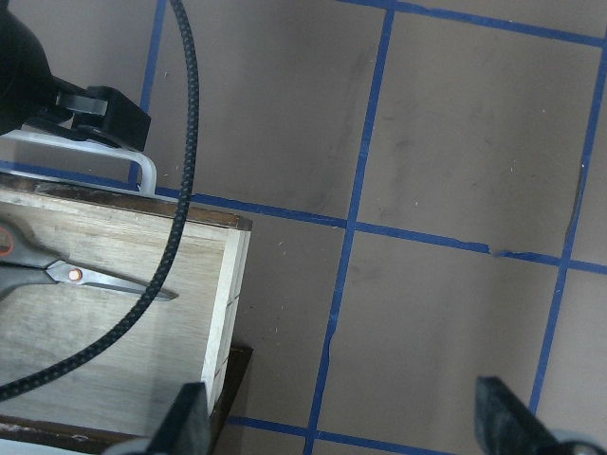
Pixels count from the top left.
1. How far from the tips of my gripper is the scissors seen at <26, 264>? A rough figure will do.
0.30 metres
